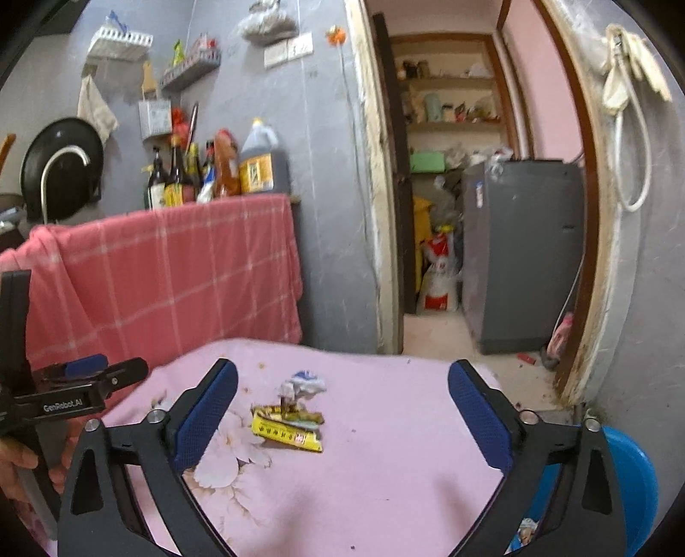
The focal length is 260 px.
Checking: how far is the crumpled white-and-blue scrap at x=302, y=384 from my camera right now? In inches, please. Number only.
10.9
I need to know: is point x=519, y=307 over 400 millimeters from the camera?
yes
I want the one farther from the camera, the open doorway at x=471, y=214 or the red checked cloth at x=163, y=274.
open doorway
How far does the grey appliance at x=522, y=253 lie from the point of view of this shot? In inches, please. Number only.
34.1
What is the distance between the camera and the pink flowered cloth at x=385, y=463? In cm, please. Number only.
18.1
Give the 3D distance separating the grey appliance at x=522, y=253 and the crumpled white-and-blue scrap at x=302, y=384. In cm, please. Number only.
100.1
